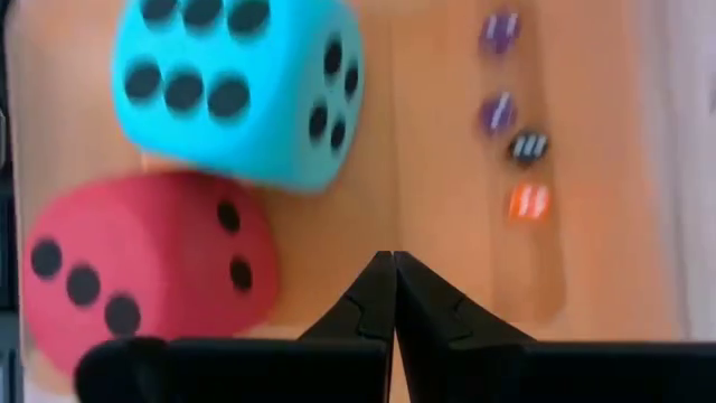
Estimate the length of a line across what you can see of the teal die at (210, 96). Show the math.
True span ≈ 10.5 cm
Opposite edges: (114, 96), (361, 96)
Apparent span = 361 - 114 = 247 px
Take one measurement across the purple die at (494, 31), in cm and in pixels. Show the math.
True span ≈ 1.6 cm
Opposite edges: (483, 29), (517, 36)
Apparent span = √((517 - 483)² + (36 - 29)²) = 35 px
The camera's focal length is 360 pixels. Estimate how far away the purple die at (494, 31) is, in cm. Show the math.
Depth = focal length × true span / apparent span = 360 × 1.6 / 35 = 16.5 cm
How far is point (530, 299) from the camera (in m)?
0.170
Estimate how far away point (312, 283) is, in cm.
20.0
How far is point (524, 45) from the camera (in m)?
0.173
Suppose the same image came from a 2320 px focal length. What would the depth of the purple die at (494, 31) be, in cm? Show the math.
Depth = focal length × true span / apparent span = 2320 × 1.6 / 35 = 106.1 cm
